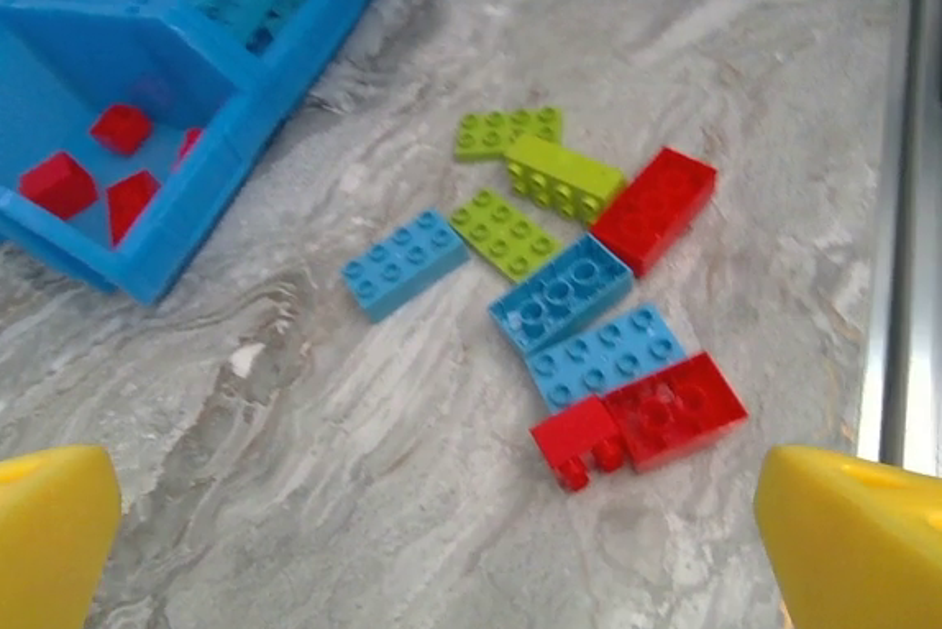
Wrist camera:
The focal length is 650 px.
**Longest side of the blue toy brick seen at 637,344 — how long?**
Around 63 mm long.

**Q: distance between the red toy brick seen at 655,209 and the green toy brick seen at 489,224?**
About 87 mm.

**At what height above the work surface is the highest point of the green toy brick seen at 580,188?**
It reaches 32 mm.

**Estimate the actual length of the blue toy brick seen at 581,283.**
Maybe 64 mm.

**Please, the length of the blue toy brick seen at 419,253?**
It measures roughly 64 mm.

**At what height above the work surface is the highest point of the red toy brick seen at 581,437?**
Its top is 32 mm up.

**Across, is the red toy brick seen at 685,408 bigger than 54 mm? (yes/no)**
No.

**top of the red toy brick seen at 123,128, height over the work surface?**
It reaches 29 mm.

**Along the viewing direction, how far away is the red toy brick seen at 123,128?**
It's 479 mm away.

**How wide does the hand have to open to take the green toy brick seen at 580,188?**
Roughly 35 mm.

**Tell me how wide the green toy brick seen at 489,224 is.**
Just about 32 mm.

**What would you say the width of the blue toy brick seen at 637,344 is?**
It's about 27 mm across.

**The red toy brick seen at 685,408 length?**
It's about 47 mm long.

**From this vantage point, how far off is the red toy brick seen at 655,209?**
Somewhere near 316 mm.

